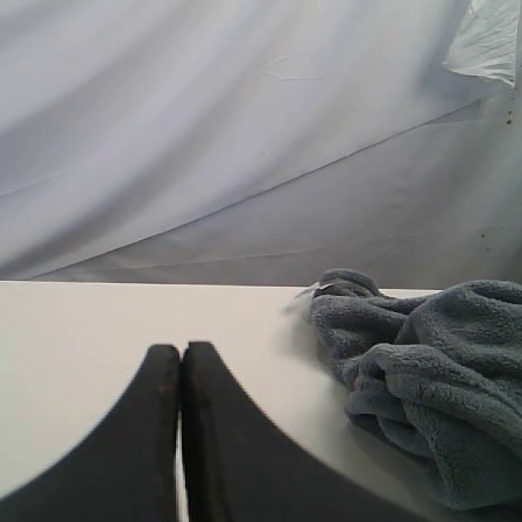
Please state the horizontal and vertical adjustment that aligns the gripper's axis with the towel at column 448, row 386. Right: 10.9 centimetres, down: 6.2 centimetres
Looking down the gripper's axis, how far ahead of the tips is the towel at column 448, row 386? 10.1 centimetres
